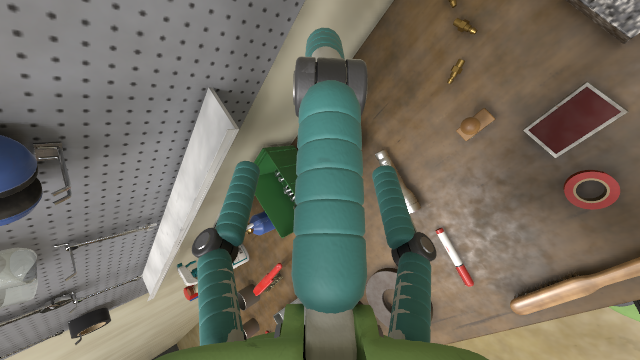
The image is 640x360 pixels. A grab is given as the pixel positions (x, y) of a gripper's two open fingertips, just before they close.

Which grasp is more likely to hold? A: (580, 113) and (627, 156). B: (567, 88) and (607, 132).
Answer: B

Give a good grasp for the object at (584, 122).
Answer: [[547, 103], [594, 141]]

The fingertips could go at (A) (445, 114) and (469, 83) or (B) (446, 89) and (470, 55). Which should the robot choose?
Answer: B

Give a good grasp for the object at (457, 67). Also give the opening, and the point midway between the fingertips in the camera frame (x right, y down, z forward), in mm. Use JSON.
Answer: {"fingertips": [[445, 68], [466, 75]], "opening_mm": 44, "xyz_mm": [269, -214, 510]}

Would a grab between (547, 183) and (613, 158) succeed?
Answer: No

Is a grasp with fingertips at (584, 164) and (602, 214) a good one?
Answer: Yes

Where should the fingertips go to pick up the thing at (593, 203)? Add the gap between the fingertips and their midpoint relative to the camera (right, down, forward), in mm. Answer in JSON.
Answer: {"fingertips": [[558, 198], [626, 175]], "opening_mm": 86, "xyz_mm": [444, 13, 423]}

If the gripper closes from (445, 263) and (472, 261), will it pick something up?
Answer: Yes

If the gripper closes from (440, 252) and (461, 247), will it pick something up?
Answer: Yes

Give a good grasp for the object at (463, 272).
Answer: [[444, 258], [464, 254]]

